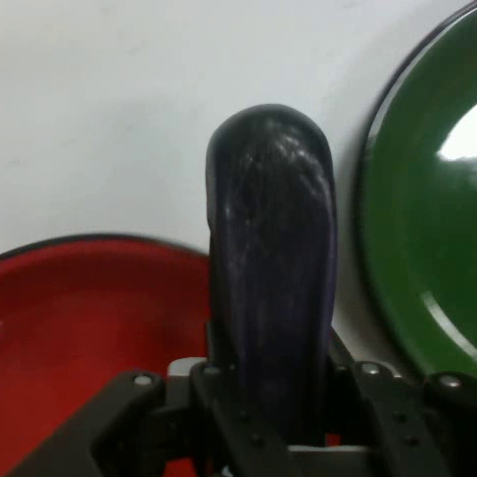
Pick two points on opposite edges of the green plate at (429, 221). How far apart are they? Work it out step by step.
Actual size: about 14.3 cm
Edges: (421, 44), (421, 372)
Size in the image = 372 - 44 = 328 px
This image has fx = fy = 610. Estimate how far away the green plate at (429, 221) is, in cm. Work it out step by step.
Distance from the camera = focal length * actual size / size in the image = 610 * 14.3 / 328 = 26.6 cm
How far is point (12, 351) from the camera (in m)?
0.292
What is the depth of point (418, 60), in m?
0.271
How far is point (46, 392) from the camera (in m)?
0.291
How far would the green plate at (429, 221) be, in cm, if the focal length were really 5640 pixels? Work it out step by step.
Distance from the camera = focal length * actual size / size in the image = 5640 * 14.3 / 328 = 245.9 cm
